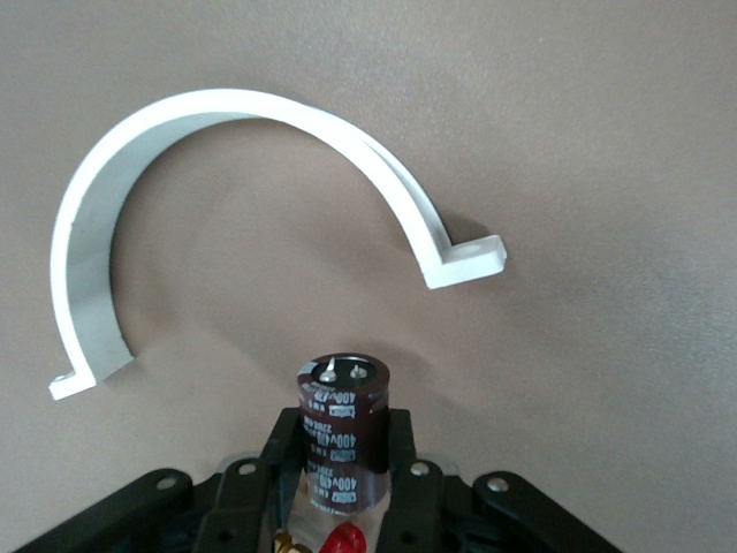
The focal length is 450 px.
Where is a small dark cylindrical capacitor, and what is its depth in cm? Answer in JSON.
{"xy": [343, 386], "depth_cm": 14.8}
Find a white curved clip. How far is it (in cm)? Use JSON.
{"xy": [100, 184], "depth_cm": 17.1}
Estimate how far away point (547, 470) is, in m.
0.19
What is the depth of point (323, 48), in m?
0.16
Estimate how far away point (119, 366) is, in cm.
20.4
